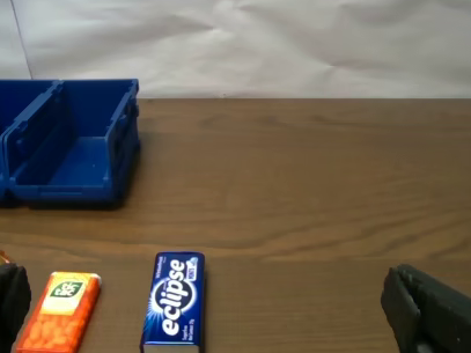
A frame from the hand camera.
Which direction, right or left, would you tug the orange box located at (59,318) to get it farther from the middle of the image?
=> left
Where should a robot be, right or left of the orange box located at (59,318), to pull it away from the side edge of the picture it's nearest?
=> right
